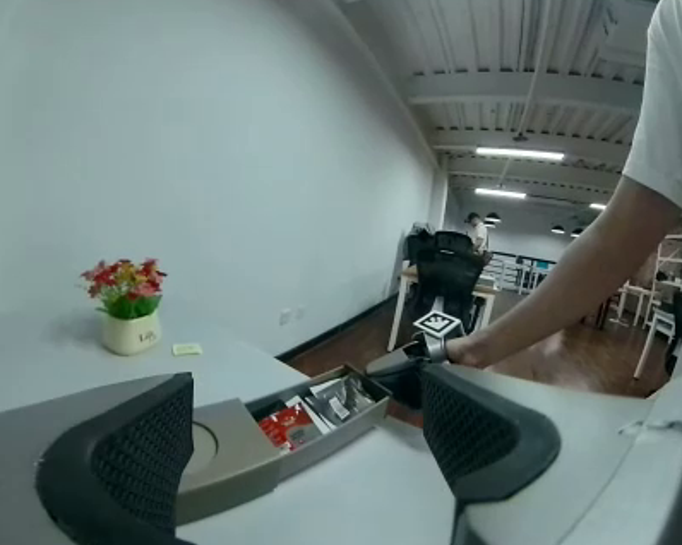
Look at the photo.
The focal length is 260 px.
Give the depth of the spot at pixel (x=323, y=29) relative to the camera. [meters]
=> 1.23 metres
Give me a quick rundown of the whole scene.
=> A gripper with two black textured jaws is over a white table, facing a grey-brown box-like container with packets inside and a pot of red and yellow flowers. A person's arm reaches in from the right towards a dark device with a black-and-white marker on it. Behind is an office-like room with a plain pale wall, a black chair, desks, ceiling strip lights and someone in the distance.
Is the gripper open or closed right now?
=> The gripper is open, with a wide gap between its two black jaws.
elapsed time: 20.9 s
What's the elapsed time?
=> 20.9 s
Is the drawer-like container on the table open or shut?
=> Open, contents showing
